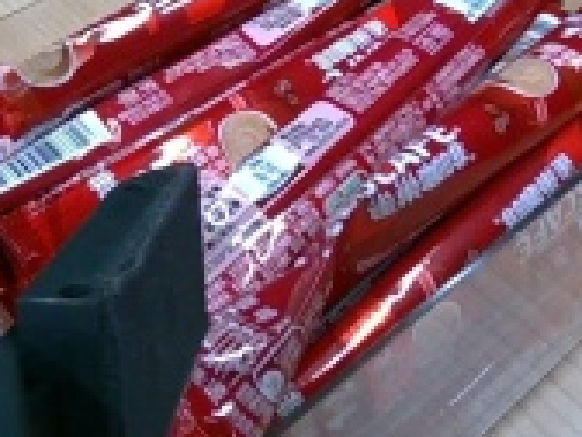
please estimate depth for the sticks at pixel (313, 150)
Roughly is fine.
0.15 meters.
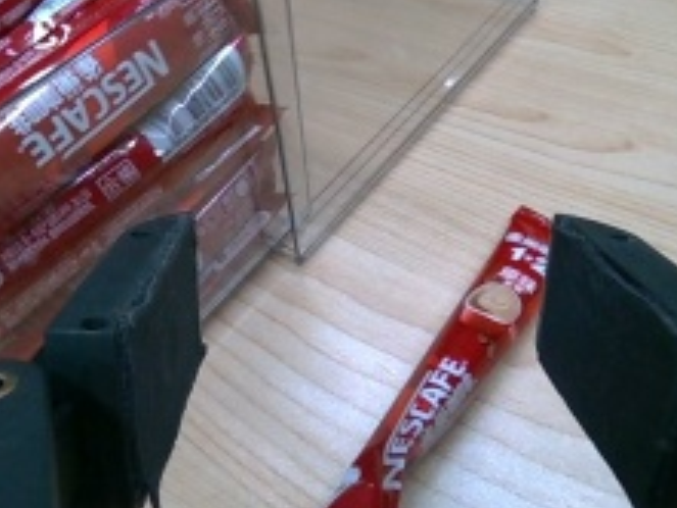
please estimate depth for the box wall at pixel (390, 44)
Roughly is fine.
0.21 meters.
